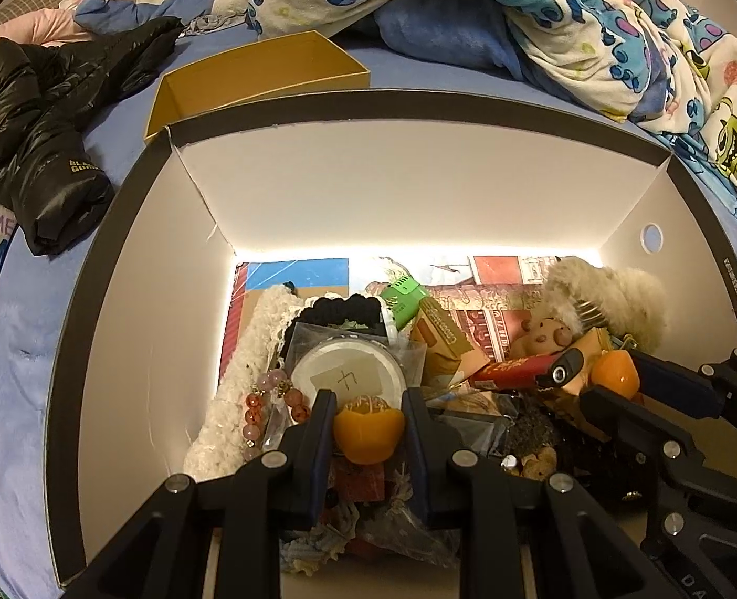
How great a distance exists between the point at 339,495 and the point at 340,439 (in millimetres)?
33

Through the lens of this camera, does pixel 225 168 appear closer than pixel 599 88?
Yes

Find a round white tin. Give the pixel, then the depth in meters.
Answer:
[349, 376], 0.132 meters

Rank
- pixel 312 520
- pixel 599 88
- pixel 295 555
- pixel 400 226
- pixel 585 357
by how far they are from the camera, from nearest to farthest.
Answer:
pixel 312 520 < pixel 295 555 < pixel 585 357 < pixel 400 226 < pixel 599 88

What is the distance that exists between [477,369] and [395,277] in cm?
7.9

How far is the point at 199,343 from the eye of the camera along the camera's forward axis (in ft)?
0.556

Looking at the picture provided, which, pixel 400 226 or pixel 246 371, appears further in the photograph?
pixel 400 226

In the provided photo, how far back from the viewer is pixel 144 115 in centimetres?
35.3

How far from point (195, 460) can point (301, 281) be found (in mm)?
129

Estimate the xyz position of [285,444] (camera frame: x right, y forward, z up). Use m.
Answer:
(-0.025, 0.086, -0.042)

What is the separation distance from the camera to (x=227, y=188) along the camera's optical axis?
0.555ft

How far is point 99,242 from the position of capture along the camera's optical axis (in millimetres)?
91

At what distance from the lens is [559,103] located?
352mm

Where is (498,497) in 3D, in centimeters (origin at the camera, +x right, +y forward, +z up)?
(3.0, 6.0, -4.5)

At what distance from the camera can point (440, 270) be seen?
212mm

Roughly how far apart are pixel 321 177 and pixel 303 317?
0.251 ft

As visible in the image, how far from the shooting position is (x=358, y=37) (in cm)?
44.1

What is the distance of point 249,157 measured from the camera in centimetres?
15.1

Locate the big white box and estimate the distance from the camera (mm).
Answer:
[409,200], 182 mm

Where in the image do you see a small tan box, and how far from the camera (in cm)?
[252, 84], 32.4 cm
